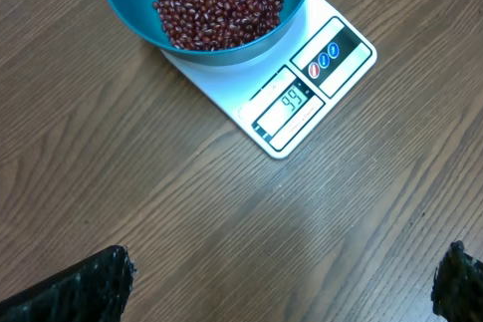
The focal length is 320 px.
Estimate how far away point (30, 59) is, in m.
0.334
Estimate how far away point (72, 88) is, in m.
0.330
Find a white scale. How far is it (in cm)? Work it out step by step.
Location: (278, 91)
Endpoints: (222, 109), (325, 0)
Size in pixels = √((325 − 222)² + (109 − 0)²) = 150 px
Actual size ≈ 15.1 cm
Depth = focal length × actual size ÷ size in pixels = 320 × 15.1 ÷ 150 = 32.2 cm
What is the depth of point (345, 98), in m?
0.334
